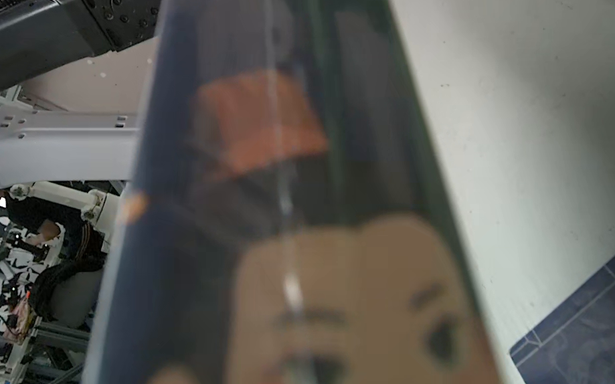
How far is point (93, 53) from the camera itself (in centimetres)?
32.8

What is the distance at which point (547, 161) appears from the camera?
0.29 metres

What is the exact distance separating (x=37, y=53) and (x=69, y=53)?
1.01 inches

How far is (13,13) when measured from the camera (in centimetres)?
31.1

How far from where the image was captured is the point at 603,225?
10.00 inches

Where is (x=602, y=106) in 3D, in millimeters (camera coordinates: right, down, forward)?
(170, -49, 268)

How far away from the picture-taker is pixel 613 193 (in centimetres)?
25.3

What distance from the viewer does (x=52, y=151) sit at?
0.39m

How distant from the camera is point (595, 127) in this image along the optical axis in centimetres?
26.9

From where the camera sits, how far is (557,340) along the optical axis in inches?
9.95

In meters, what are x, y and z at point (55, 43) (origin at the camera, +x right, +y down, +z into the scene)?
(-0.194, -0.107, 0.322)

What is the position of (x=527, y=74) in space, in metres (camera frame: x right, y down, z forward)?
(0.153, -0.079, 0.317)

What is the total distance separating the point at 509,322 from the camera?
0.28 m
